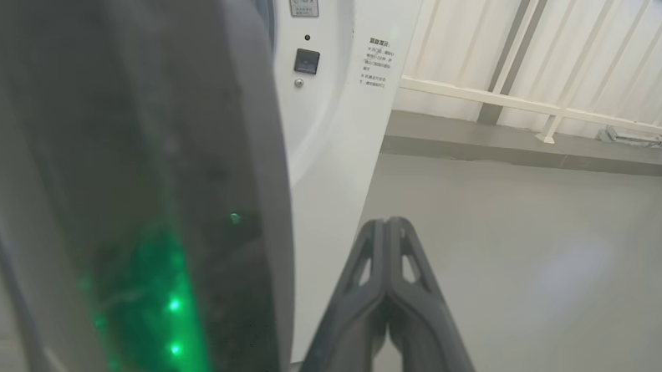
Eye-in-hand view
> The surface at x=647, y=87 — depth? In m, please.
1.34 m
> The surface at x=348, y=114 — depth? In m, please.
0.40 m
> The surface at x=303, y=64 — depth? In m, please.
0.37 m
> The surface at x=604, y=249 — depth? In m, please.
1.09 m
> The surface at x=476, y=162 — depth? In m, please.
1.45 m
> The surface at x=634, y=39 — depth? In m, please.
1.22 m
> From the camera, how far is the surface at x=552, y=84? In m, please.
1.33 m
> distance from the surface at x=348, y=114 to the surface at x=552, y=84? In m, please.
1.24 m
